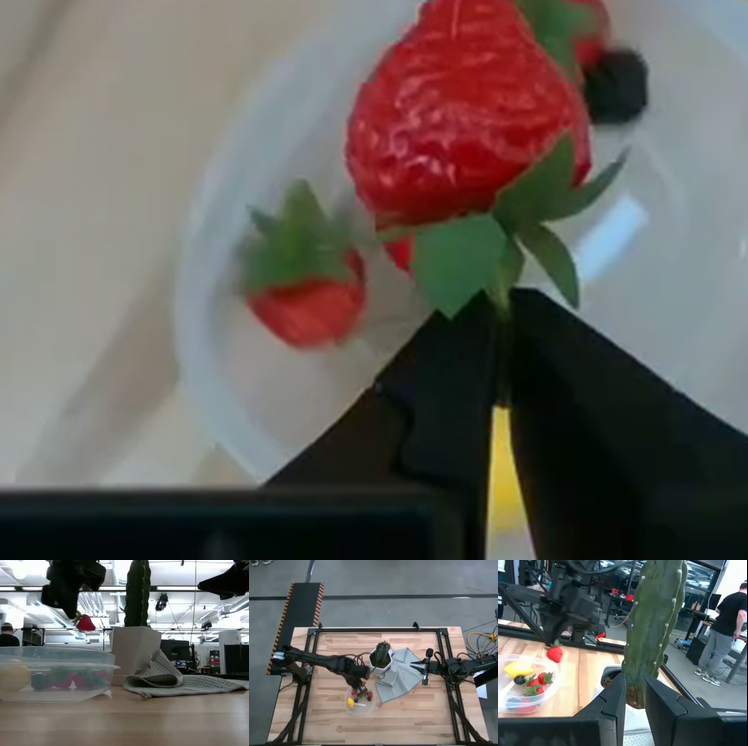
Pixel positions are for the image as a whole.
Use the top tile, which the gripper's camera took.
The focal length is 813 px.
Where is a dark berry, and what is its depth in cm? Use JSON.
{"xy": [619, 91], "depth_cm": 22.0}
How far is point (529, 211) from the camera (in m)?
0.11
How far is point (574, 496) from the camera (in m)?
0.07
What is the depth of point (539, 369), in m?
0.08
